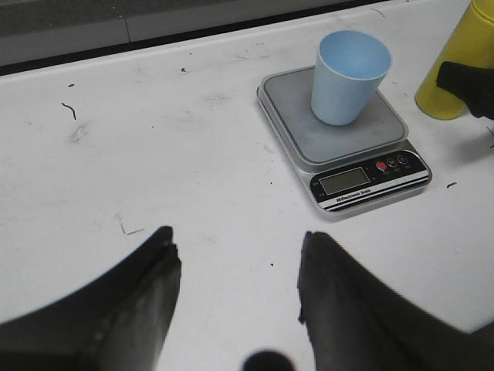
Which side of centre would the pale blue cup near column 353, row 61 appear on in a copy of this photo wrongly mirrored left-to-right once, right or left? -> left
Is a rightward sweep from the image centre the one that risks meeting the yellow squeeze bottle near column 468, row 46? -> yes
To slide the pale blue cup near column 353, row 61 away from the yellow squeeze bottle near column 468, row 46, which way should I push it, right or left, from the camera's view? -> left
